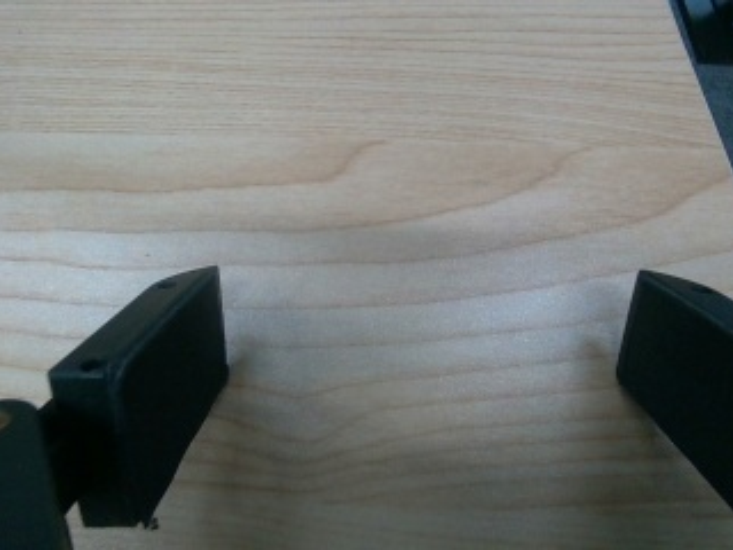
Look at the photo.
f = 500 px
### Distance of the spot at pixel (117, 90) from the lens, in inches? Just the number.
6.9

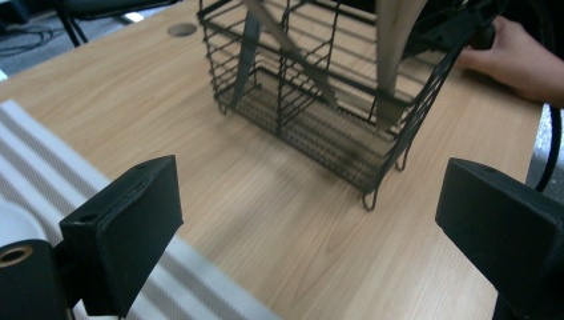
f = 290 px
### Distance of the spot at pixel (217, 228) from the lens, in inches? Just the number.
10.1

